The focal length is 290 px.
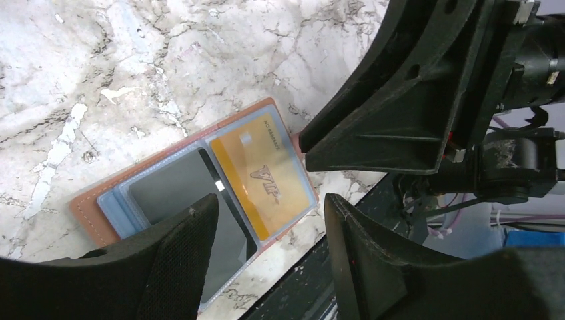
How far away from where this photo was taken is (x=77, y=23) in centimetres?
15.8

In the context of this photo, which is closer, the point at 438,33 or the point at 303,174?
the point at 438,33

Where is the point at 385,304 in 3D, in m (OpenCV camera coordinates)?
(0.023, 0.032, 0.066)

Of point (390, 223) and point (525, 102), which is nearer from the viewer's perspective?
point (525, 102)

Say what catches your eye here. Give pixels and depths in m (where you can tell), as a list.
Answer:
- gold-orange card (266,175): 0.226 m
- dark card (190,197)

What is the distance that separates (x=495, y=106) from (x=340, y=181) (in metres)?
0.17

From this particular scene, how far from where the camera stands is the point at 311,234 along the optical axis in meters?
0.27

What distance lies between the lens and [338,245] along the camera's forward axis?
0.382 ft

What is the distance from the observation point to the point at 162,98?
0.19 m

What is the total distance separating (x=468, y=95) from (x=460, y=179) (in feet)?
0.86

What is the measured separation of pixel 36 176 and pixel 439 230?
490 millimetres

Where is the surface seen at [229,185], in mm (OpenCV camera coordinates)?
(-39, 15, 204)

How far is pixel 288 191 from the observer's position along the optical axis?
237 millimetres

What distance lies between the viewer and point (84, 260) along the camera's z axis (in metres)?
0.07

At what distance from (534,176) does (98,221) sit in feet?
1.34

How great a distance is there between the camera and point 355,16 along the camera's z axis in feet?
1.14

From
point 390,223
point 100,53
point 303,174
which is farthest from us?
point 390,223

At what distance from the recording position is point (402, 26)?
0.17 metres
